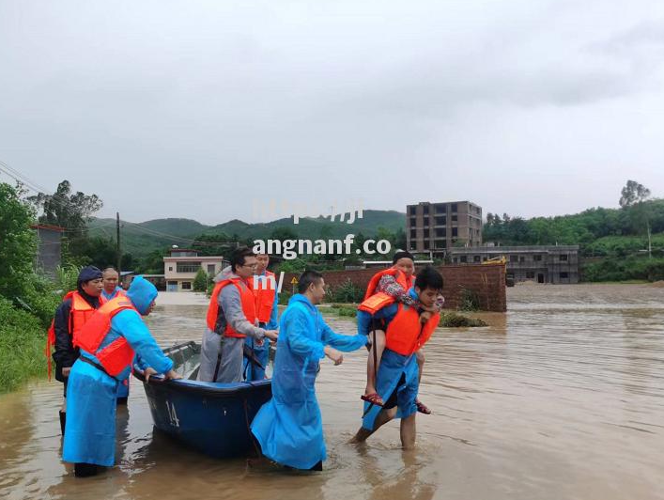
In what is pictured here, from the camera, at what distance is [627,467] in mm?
5108

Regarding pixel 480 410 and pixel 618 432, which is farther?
pixel 480 410

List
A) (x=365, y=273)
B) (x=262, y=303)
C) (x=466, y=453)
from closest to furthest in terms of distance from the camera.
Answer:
1. (x=466, y=453)
2. (x=262, y=303)
3. (x=365, y=273)

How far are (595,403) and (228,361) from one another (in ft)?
15.0

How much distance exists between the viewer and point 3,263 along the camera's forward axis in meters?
12.4

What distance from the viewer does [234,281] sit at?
5.60 meters

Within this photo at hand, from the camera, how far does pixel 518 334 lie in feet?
52.4

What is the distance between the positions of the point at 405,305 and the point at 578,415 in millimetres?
3004

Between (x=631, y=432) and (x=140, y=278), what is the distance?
5.05 metres

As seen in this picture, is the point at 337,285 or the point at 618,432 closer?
the point at 618,432

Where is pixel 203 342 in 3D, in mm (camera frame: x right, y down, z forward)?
(-1227, 883, 5904)

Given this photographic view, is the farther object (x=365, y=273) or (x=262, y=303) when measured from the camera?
(x=365, y=273)

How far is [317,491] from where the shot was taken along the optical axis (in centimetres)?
465

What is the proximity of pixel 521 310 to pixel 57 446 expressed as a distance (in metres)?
22.5

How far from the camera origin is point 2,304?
11381 mm

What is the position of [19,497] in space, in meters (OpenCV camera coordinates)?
(-2.33, 1.85, 4.57)

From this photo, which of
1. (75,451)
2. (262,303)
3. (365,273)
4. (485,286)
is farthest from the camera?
(365,273)

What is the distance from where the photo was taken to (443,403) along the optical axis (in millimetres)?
7728

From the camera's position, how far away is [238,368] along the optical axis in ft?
18.8

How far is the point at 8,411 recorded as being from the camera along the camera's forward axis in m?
7.51

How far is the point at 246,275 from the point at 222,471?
5.52 ft

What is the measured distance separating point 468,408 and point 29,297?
963 centimetres

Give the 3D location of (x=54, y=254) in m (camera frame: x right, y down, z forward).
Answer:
(-15.40, 0.24, 34.27)
